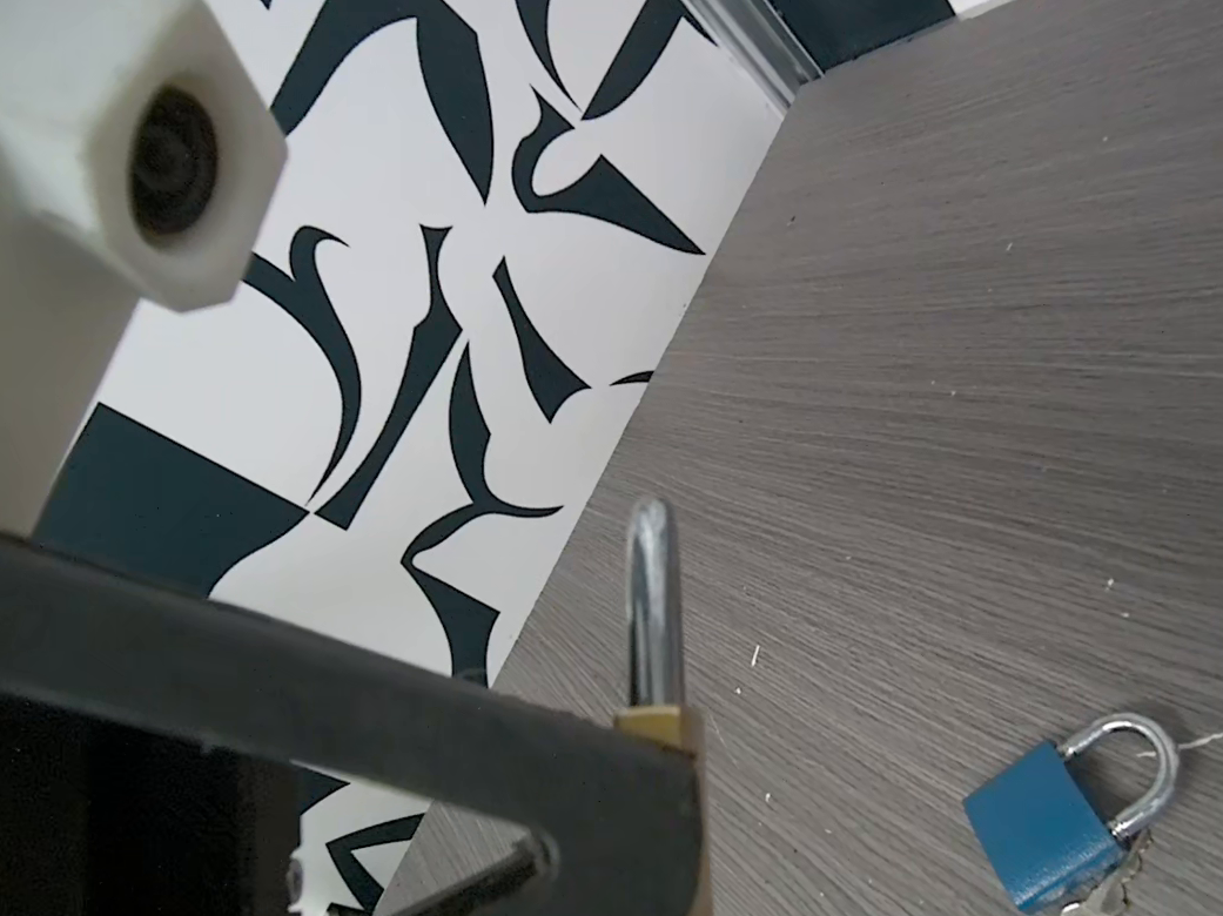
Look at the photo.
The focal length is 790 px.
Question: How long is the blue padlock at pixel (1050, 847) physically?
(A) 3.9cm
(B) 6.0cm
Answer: B

